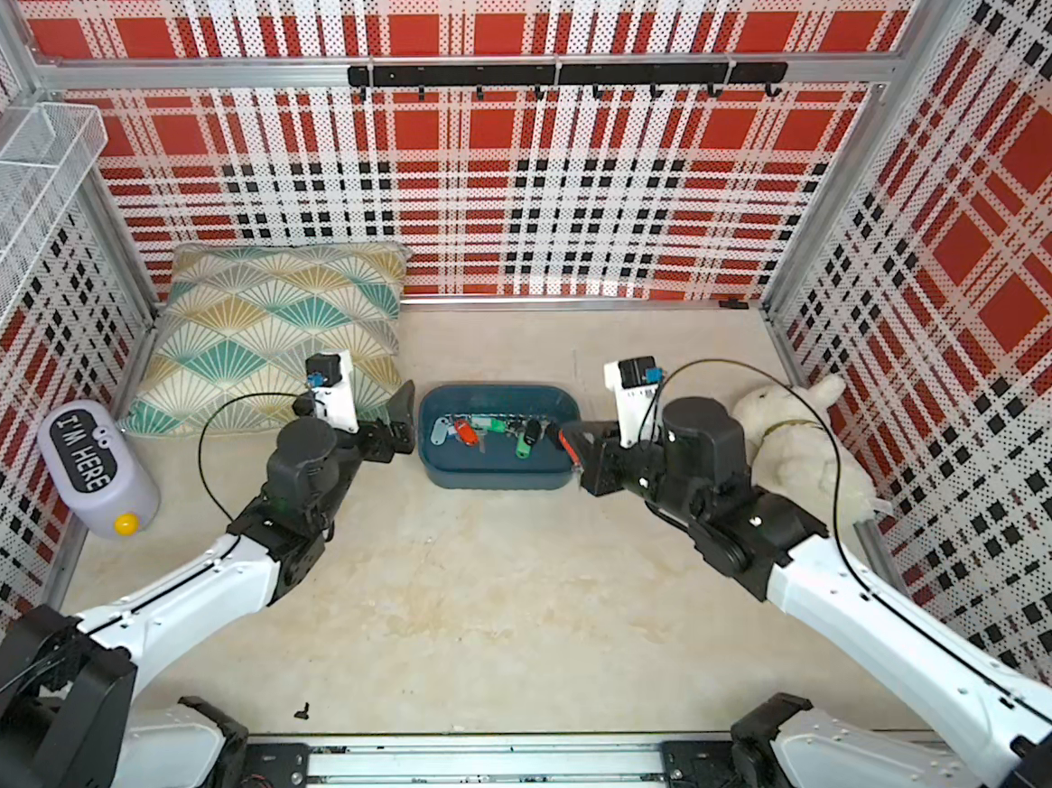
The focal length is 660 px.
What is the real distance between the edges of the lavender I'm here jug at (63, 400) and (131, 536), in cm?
23.3
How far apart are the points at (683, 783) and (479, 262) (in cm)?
85.4
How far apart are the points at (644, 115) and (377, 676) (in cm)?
87.6
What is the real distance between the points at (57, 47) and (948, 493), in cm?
133.2
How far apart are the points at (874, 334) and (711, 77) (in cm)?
46.6
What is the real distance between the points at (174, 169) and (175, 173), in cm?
0.7
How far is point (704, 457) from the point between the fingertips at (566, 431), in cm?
22.3
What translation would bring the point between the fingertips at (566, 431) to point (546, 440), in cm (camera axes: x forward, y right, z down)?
25.6, 1.9, 3.9
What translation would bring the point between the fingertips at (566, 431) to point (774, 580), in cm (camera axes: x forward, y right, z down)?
-25.0, 12.0, 9.8
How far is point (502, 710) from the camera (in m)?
0.80
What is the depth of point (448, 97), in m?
0.97
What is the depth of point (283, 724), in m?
0.80
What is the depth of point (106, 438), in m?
0.92
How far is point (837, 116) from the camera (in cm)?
99.1
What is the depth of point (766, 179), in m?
1.09
